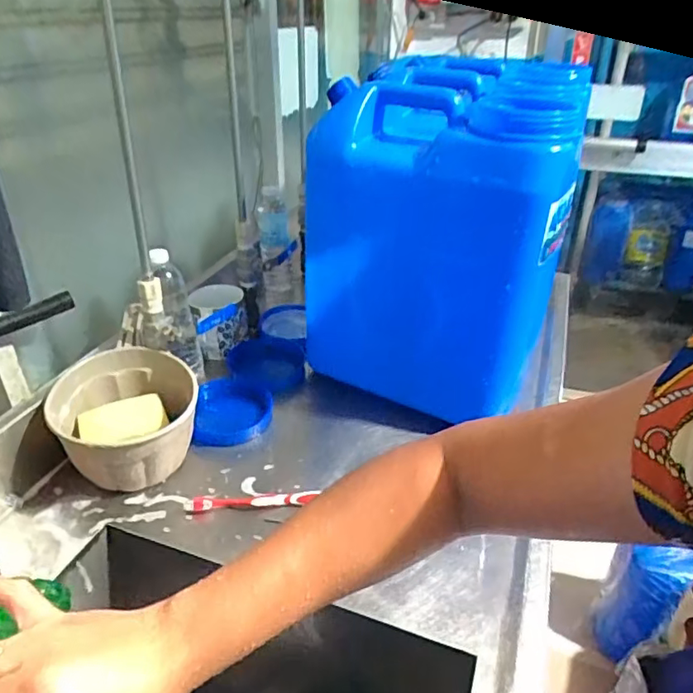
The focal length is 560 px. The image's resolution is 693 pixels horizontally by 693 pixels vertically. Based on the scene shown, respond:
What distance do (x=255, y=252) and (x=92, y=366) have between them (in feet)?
1.152

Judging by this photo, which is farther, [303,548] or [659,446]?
[303,548]

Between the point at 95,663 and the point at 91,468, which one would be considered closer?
the point at 95,663

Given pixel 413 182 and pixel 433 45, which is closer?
pixel 413 182

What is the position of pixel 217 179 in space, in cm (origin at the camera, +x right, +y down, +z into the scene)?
(-24.7, -31.8, 107.2)

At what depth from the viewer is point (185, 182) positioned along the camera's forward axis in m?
1.078

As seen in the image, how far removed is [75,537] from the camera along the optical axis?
0.624 meters

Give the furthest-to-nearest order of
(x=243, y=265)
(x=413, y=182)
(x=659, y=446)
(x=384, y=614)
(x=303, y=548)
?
(x=243, y=265)
(x=413, y=182)
(x=384, y=614)
(x=303, y=548)
(x=659, y=446)

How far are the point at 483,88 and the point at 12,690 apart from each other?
79.6cm

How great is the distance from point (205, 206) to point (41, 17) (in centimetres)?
39.5

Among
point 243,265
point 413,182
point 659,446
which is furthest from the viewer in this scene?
point 243,265

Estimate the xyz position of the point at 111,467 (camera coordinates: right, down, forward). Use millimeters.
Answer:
(-262, 135, 626)

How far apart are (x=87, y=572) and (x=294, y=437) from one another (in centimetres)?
28.7

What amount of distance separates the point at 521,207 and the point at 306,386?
40.3 centimetres

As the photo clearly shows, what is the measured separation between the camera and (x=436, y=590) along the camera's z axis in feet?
1.915

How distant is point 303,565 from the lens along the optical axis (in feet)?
1.189

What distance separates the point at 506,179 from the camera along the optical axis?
604mm

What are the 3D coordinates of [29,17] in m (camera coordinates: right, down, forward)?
(-0.527, -0.546, 0.935)

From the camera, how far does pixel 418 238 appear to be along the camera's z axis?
25.65 inches

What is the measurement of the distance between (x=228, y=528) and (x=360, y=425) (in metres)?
0.235

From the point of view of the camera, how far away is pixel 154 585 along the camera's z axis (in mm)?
650

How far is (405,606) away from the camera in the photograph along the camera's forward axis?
22.14 inches

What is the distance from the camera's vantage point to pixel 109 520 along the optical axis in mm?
638
